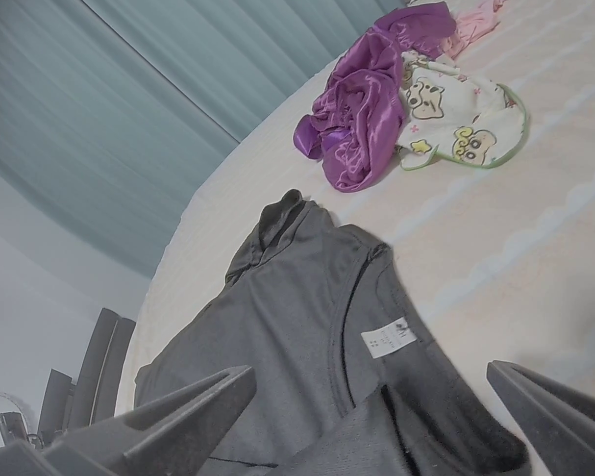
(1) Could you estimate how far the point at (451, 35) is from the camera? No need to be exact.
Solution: 28 centimetres
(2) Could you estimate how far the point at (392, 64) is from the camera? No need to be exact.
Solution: 23 centimetres
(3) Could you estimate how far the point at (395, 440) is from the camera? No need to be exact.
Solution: 10 centimetres
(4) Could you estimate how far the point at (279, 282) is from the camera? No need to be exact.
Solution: 29 centimetres
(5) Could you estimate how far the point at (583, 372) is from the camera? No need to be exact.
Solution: 6 centimetres
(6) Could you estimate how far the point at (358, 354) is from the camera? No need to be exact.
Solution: 16 centimetres
